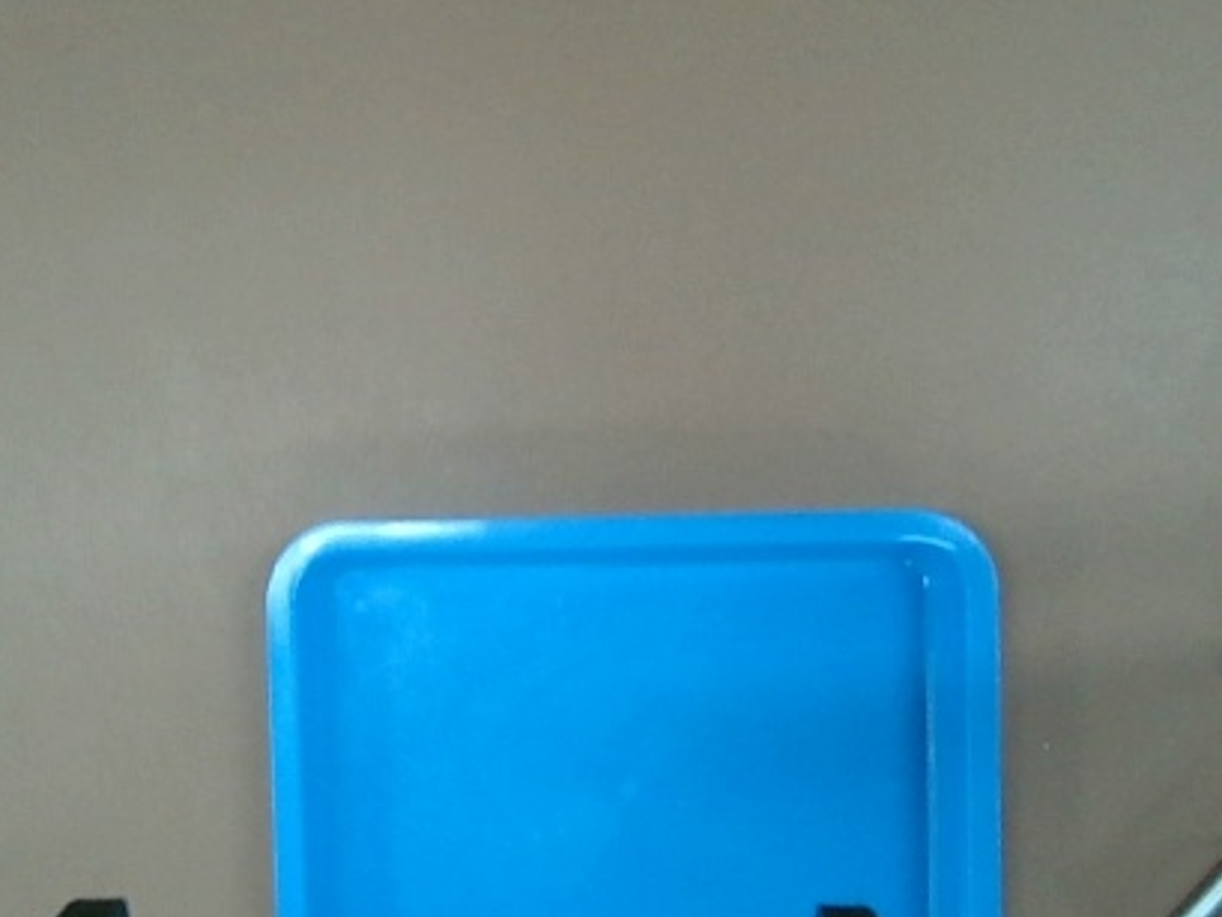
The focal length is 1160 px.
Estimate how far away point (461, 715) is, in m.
0.56
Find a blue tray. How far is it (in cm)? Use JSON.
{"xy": [584, 766], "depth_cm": 55.9}
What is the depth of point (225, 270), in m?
0.57
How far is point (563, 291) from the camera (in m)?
0.56
